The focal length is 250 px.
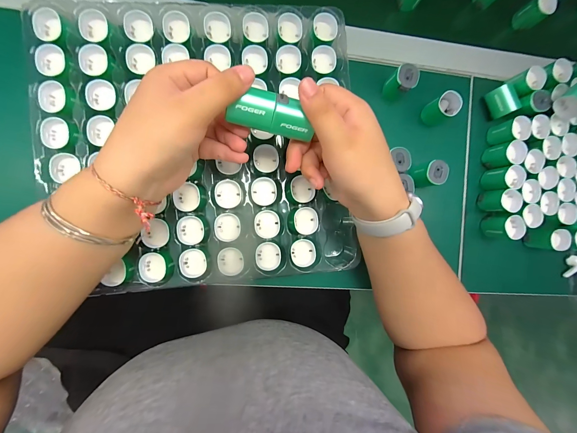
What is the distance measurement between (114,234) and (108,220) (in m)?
0.013

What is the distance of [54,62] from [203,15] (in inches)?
6.40

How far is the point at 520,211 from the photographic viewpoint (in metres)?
0.318

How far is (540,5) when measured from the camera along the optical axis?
33.3cm

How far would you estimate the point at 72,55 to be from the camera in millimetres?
252

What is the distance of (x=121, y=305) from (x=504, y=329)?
179.2 centimetres

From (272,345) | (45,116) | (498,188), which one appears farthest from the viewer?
(498,188)

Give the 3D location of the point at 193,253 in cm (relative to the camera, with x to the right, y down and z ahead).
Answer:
(-10.7, 4.2, 28.3)

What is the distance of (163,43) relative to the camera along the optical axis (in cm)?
26.2

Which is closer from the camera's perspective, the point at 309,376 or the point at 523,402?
the point at 309,376

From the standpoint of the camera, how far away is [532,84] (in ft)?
1.084

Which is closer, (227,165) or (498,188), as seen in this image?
(227,165)

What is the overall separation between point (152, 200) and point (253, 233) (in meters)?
0.107

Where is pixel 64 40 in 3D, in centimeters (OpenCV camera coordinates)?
(-22.3, -17.5, 25.0)

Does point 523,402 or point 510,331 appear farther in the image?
point 510,331

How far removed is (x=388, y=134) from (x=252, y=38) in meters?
0.212

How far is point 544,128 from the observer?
327mm

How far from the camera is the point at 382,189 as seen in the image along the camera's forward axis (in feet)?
0.684

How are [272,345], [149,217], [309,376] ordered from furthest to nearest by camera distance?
1. [272,345]
2. [309,376]
3. [149,217]

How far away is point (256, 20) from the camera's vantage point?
276 millimetres

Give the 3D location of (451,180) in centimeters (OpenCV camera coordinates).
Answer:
(22.6, -5.0, 34.9)

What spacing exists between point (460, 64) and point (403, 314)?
0.357m

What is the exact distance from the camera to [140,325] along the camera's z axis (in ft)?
1.633
